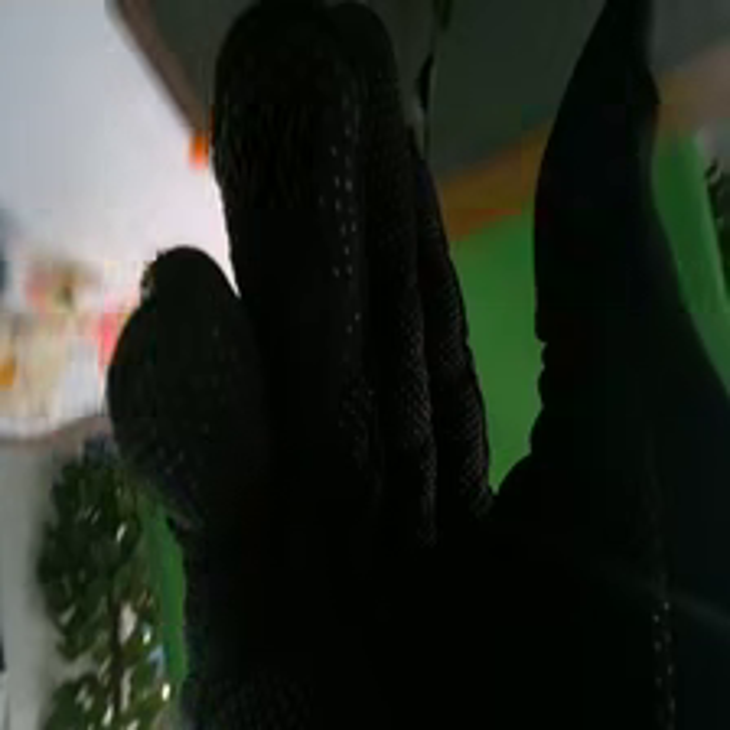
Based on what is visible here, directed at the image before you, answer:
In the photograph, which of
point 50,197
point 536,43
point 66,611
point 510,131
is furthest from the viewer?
point 66,611

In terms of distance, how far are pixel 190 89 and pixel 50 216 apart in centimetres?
9.5

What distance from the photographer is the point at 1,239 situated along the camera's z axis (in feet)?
0.646

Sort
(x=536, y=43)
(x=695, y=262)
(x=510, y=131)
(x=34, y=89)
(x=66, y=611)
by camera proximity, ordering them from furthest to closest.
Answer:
(x=66, y=611) → (x=695, y=262) → (x=510, y=131) → (x=536, y=43) → (x=34, y=89)

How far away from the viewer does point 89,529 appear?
8.688 ft

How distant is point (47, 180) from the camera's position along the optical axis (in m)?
0.180

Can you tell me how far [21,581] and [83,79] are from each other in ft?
10.212

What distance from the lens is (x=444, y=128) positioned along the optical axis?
0.269 metres

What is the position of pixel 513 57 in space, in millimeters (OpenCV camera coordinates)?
(93, -111, 236)

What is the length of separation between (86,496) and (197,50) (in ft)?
10.689

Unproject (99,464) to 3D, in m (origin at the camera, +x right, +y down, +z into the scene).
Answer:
(-2.023, 0.431, 2.743)

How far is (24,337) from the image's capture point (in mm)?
240

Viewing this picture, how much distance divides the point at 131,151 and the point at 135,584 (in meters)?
3.223

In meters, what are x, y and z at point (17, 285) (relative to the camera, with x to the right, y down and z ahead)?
(-0.214, -0.027, 0.223)

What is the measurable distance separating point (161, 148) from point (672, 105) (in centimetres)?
45.5

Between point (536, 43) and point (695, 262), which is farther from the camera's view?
point (695, 262)

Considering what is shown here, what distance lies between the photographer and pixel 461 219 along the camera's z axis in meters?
0.393

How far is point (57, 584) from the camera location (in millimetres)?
2496

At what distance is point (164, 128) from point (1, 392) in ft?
0.575

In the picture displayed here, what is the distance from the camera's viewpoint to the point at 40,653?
7.780ft

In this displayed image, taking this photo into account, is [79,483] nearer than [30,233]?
No

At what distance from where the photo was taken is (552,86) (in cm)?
27.1

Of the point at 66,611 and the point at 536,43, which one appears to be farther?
the point at 66,611
